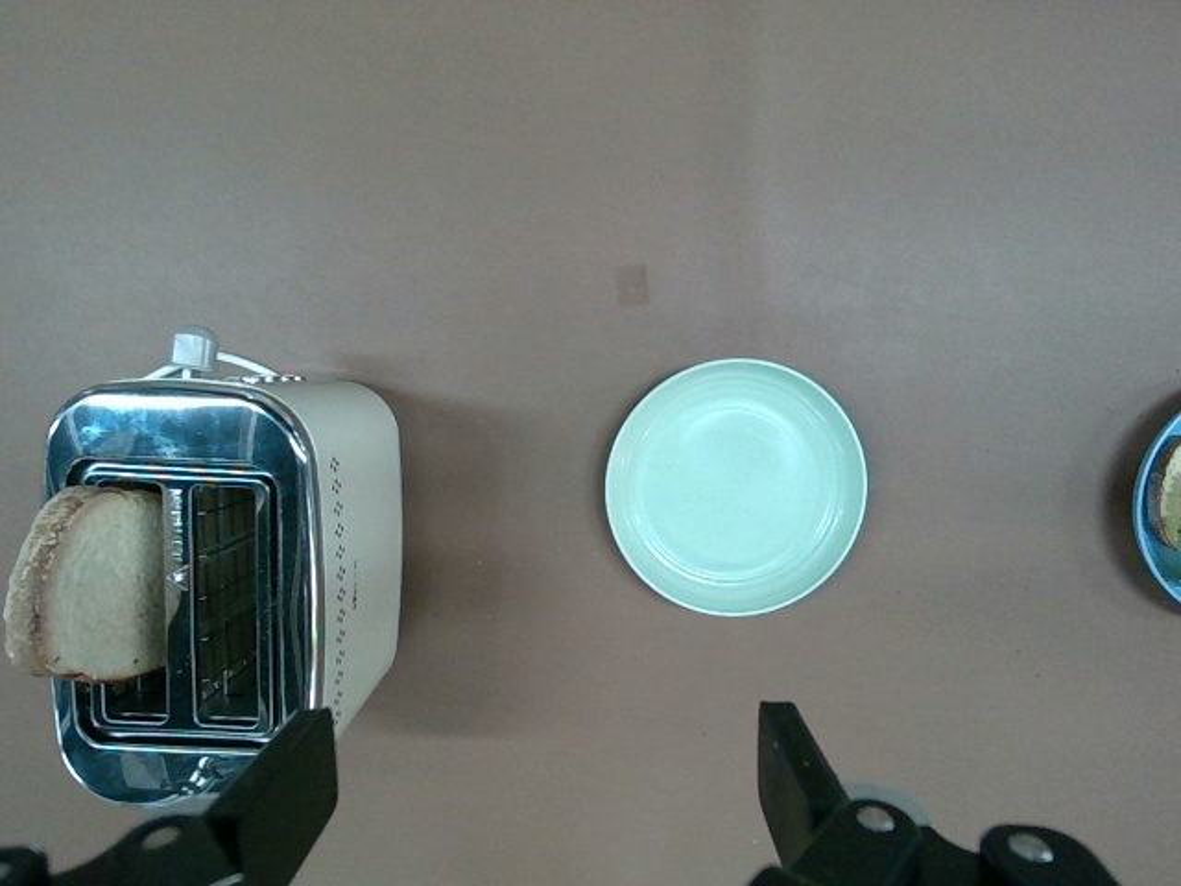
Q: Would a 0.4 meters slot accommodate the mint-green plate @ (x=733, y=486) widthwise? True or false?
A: true
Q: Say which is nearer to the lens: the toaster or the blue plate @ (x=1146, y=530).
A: The nearer one is the toaster.
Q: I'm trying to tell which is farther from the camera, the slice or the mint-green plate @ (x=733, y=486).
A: The mint-green plate lies farther out.
